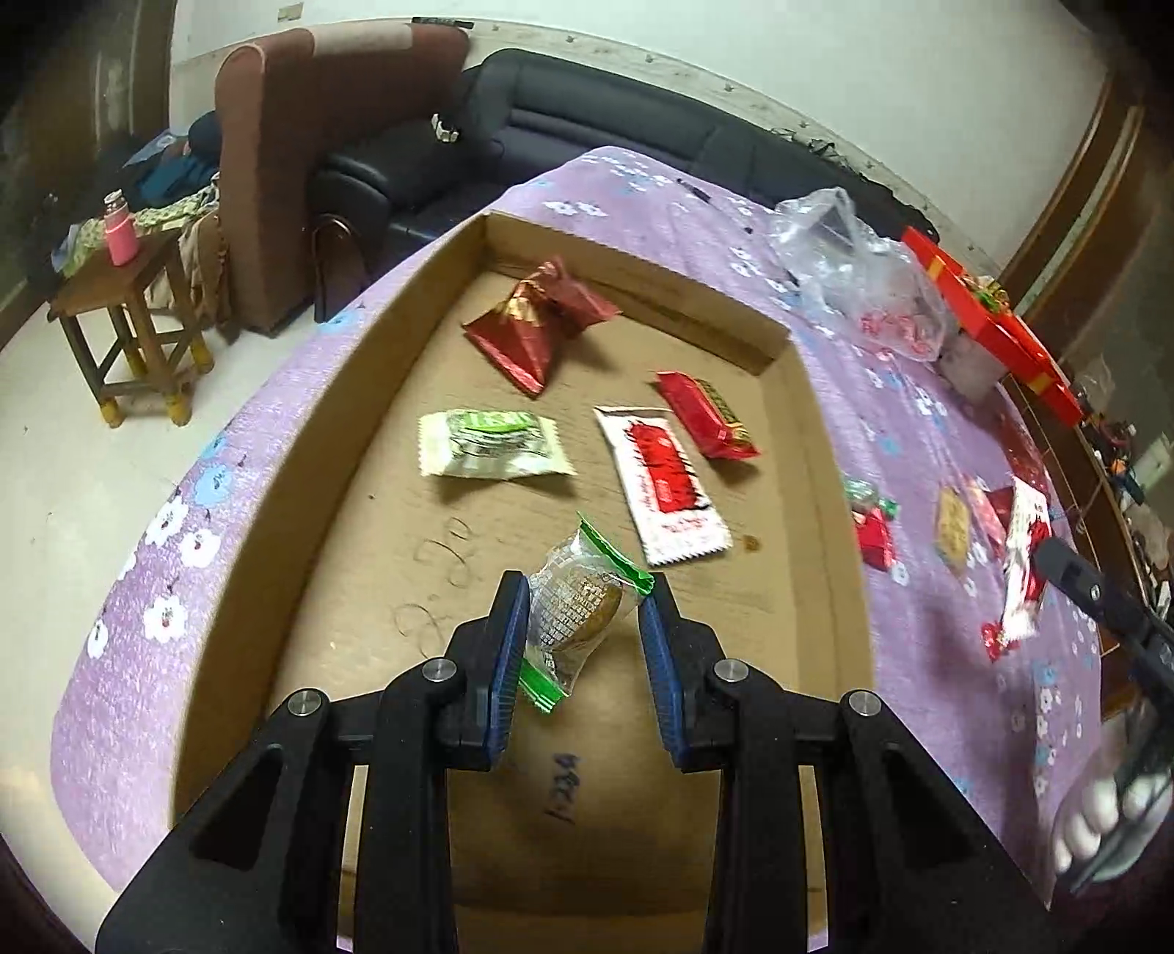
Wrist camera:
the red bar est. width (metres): 0.023
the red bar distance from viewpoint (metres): 0.208
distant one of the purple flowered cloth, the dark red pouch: purple flowered cloth
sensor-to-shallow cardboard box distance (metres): 0.118
